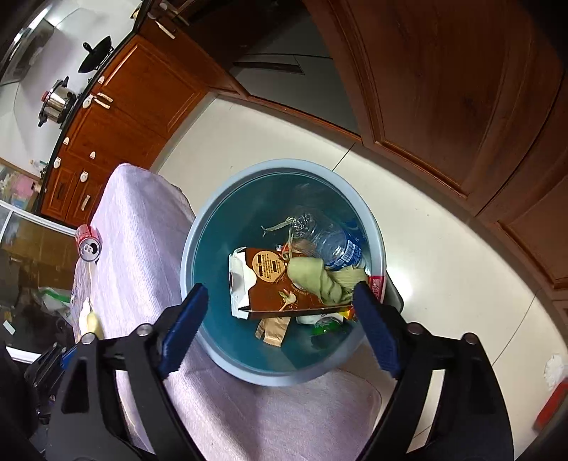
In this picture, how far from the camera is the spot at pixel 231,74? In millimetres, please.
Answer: Around 716 millimetres.
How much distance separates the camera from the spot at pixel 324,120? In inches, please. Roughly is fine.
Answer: Around 24 inches.
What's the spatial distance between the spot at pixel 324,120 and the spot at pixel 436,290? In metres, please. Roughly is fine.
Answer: Around 0.60 metres.
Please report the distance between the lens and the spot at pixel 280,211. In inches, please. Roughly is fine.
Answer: Around 12 inches.
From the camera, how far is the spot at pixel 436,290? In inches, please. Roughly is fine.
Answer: Around 18 inches.
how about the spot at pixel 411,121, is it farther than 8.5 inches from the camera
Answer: Yes.
